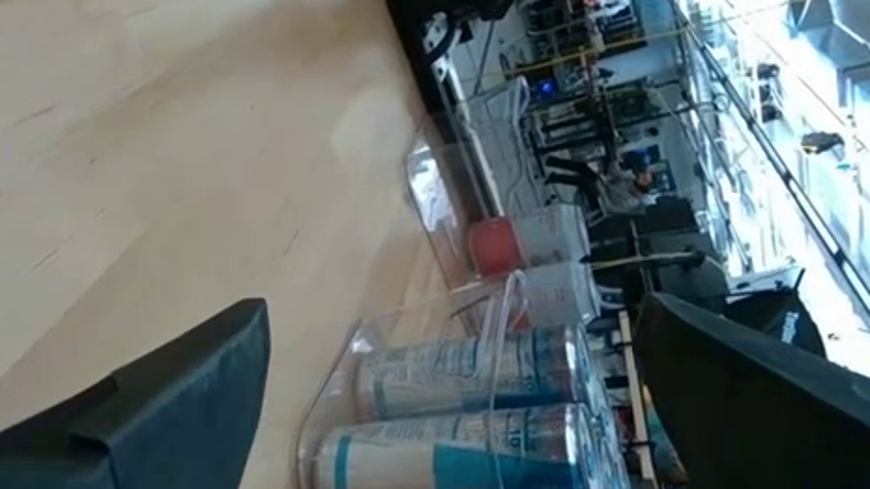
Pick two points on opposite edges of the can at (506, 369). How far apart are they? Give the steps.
Physical span ≈ 13.7 cm
Edges: (353, 385), (590, 361)
Span in the image = sqrt((590 - 353)^2 + (385 - 361)^2) = 238 px
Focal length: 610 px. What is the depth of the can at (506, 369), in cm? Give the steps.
Distance from the camera = focal length * physical span / span in the image = 610 * 13.7 / 238 = 35.1 cm
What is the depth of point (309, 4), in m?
0.44
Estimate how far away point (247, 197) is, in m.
0.32
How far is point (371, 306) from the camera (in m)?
0.43
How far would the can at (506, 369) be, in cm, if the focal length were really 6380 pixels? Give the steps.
Distance from the camera = focal length * physical span / span in the image = 6380 * 13.7 / 238 = 367.3 cm
